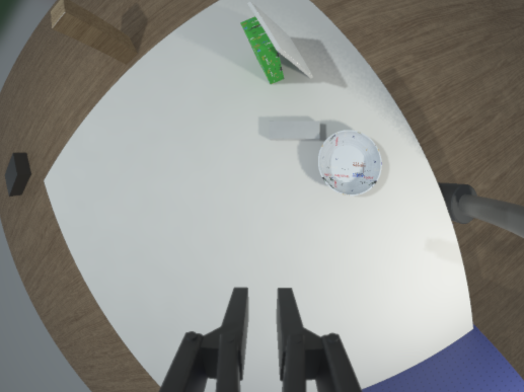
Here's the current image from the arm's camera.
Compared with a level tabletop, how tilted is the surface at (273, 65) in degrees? Around 90°
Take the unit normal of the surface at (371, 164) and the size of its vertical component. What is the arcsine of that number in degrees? Around 37°
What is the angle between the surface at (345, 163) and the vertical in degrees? Around 90°
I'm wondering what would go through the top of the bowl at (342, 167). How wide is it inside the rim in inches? Around 4.7 in
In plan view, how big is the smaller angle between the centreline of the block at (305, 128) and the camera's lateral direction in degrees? Around 0°
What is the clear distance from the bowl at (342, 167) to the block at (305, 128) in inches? Around 0.7 in
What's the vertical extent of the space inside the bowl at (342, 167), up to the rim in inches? Around 1.3 in
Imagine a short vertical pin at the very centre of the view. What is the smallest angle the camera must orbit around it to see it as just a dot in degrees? Around 11°
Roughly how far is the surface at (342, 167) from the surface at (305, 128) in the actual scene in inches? Around 4.2 in
